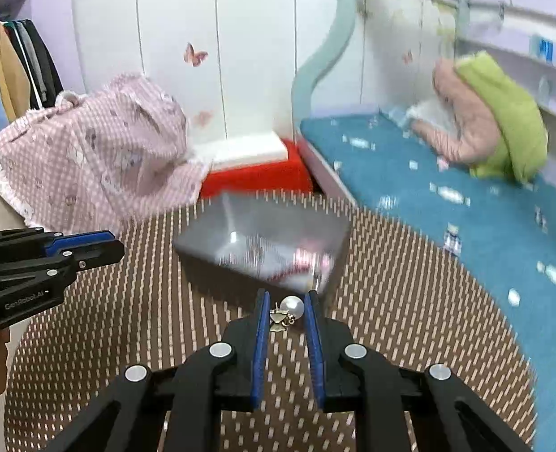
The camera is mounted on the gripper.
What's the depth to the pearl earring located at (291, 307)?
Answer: 12.5 cm.
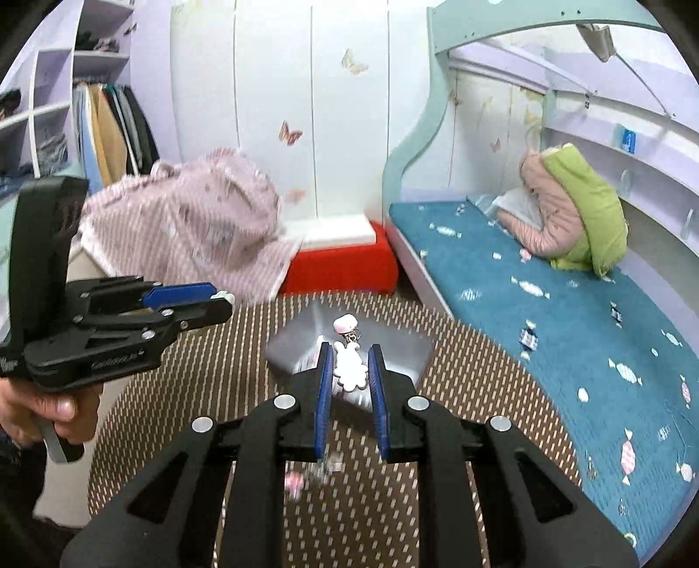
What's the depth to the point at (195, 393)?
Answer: 27.1 cm.
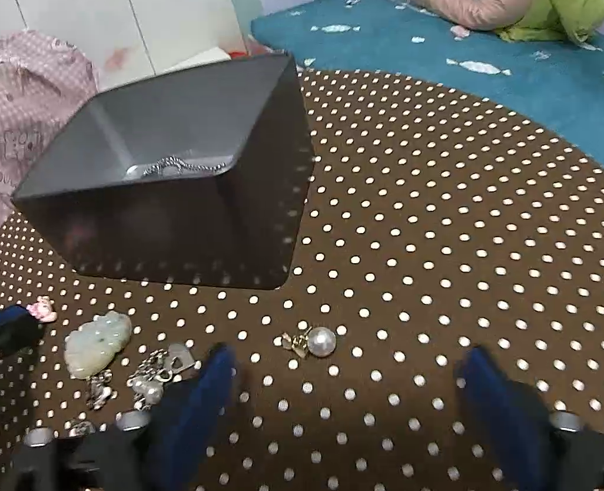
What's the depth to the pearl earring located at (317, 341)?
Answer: 13.5 cm.
